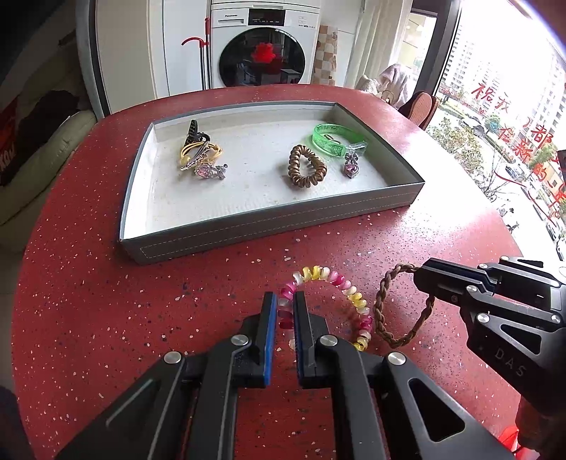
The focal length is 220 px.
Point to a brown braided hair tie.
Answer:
(384, 311)

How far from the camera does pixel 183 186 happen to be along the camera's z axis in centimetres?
20.2

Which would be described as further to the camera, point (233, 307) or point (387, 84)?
point (387, 84)

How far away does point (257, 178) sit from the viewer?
21.5cm

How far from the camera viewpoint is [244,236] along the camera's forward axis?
0.168 meters

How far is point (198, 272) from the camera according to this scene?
0.156 metres

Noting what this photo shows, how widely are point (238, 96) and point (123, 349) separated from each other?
46.2cm

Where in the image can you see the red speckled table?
[88, 301]

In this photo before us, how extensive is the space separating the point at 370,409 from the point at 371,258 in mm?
147

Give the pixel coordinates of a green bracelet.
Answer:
[331,144]

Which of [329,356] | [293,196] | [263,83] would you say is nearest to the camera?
[329,356]

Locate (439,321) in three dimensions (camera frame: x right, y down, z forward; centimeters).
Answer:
(13.4, 6.9, 14.7)

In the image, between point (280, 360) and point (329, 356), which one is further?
point (280, 360)

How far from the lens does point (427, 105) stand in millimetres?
611

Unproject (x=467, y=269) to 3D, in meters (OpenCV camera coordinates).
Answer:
(0.120, 0.018, 0.107)

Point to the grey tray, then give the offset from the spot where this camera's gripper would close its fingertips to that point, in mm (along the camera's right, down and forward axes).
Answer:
(269, 226), offset (-12, -46, 37)

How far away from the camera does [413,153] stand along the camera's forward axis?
307 millimetres

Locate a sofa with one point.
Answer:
(32, 170)

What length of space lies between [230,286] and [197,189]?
0.109 meters

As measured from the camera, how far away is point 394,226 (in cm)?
20.2

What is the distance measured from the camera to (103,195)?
0.194 metres

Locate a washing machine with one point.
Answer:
(264,50)

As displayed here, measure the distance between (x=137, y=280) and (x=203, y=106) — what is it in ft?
1.148
